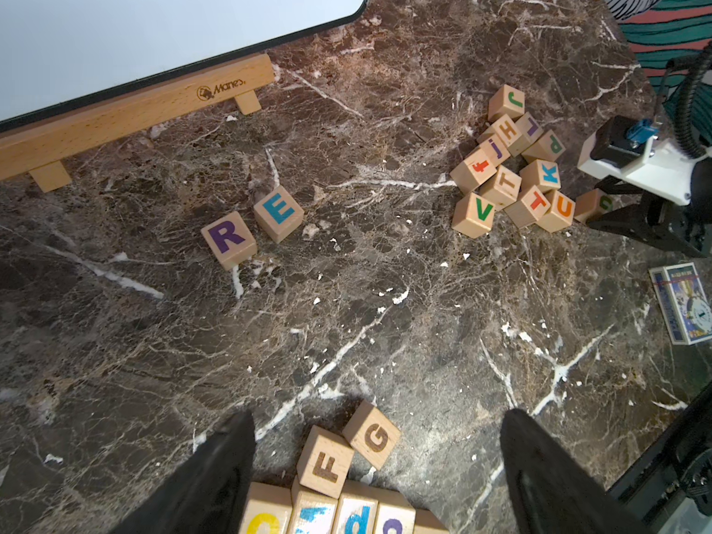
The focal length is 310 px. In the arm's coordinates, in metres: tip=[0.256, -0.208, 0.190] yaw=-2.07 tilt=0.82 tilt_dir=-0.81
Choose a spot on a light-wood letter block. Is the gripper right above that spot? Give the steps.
Light-wood letter block: pixel (327, 455)
Where the gripper would land: (307, 379)
Offset right in the picture ≈ 0.012 m
Offset up in the picture ≈ -0.046 m
Picture right, in the arm's axes = (cos(yaw), sin(yaw)) = (cos(-2.07), sin(-2.07)) = (-0.479, -0.878)
Picture up, in the arm's axes = (-sin(yaw), cos(yaw)) = (0.878, -0.479)
Move = offset right × picture right + offset up × picture up = 0.012 × (-0.479, -0.878) + (-0.046) × (0.878, -0.479) = (-0.046, 0.011) m
Target = tip + move = (0.256, -0.208) + (-0.046, 0.011) = (0.210, -0.197) m
Distance to move = √((-0.046)² + 0.011²) = 0.047 m
Lined up (within 0.02 m)? 0.047 ≥ 0.02, so no
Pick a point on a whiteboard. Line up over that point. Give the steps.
Whiteboard: pixel (38, 40)
Where the gripper would land: (307, 379)
Offset right in the picture ≈ -0.172 m
Offset up in the picture ≈ 0.180 m
Picture right, in the arm's axes = (cos(yaw), sin(yaw)) = (cos(-2.07), sin(-2.07)) = (-0.479, -0.878)
Picture up, in the arm's axes = (-sin(yaw), cos(yaw)) = (0.878, -0.479)
Move = offset right × picture right + offset up × picture up = -0.172 × (-0.479, -0.878) + 0.180 × (0.878, -0.479) = (0.240, 0.065) m
Target = tip + move = (0.256, -0.208) + (0.240, 0.065) = (0.496, -0.143) m
Distance to move = √(0.240² + 0.065²) = 0.249 m
Already lined up (within 0.02 m)? 0.249 ≥ 0.02, so no
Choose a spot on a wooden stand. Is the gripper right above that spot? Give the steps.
Wooden stand: pixel (29, 149)
Where the gripper would land: (307, 379)
Offset right in the picture ≈ -0.180 m
Offset up in the picture ≈ 0.130 m
Picture right, in the arm's axes = (cos(yaw), sin(yaw)) = (cos(-2.07), sin(-2.07)) = (-0.479, -0.878)
Picture up, in the arm's axes = (-sin(yaw), cos(yaw)) = (0.878, -0.479)
Move = offset right × picture right + offset up × picture up = -0.180 × (-0.479, -0.878) + 0.130 × (0.878, -0.479) = (0.200, 0.096) m
Target = tip + move = (0.256, -0.208) + (0.200, 0.096) = (0.456, -0.112) m
Distance to move = √(0.200² + 0.096²) = 0.222 m
Lined up (within 0.02 m)? 0.222 ≥ 0.02, so no
